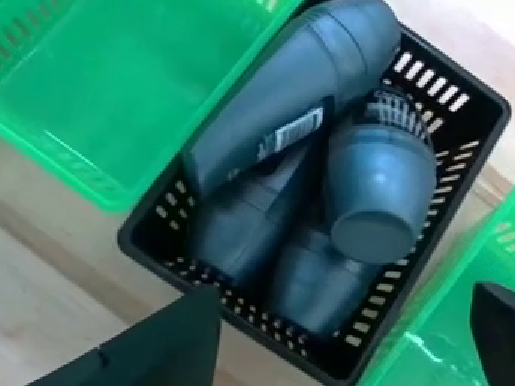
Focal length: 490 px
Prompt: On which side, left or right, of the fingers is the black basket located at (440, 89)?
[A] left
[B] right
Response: [B]

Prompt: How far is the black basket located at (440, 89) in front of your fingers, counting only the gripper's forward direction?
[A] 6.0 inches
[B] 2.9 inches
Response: [A]

